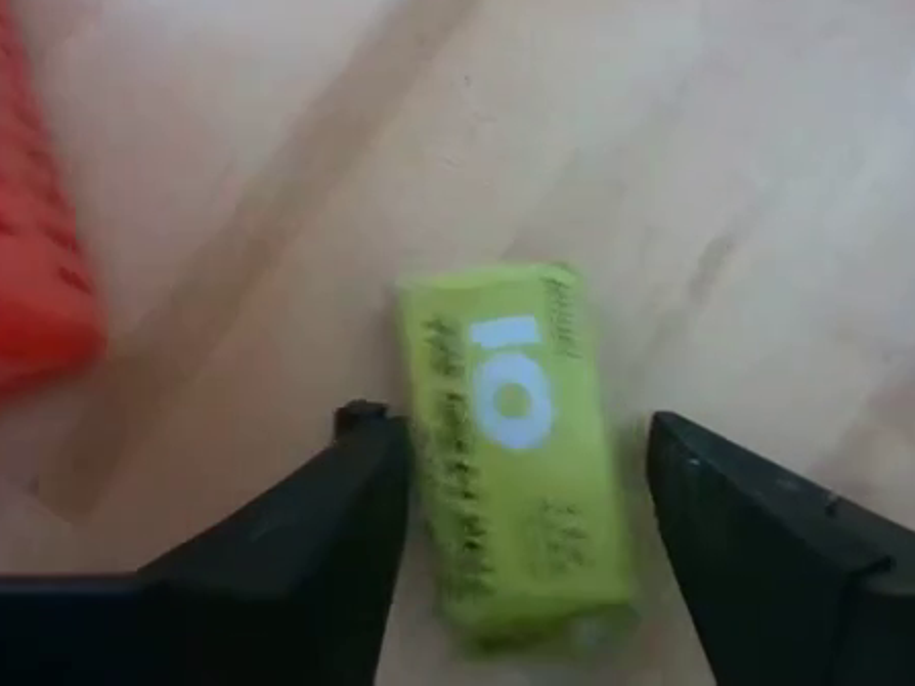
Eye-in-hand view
[request] Width of the small yellow-green staple box at (512, 441) please. No need to be exact. Use a full sentence.
[reply] To grasp the small yellow-green staple box at (512, 441), the gripper must open about 3 centimeters.
[request] Checking: how far is the small yellow-green staple box at (512, 441) from my camera right now? No need to be exact. Use a full sentence.
[reply] The camera is separated from the small yellow-green staple box at (512, 441) by 10 centimeters.
[request] Next: overall length of the small yellow-green staple box at (512, 441). No need to be exact. Use a full sentence.
[reply] Physically, the small yellow-green staple box at (512, 441) is about 6 centimeters in length.
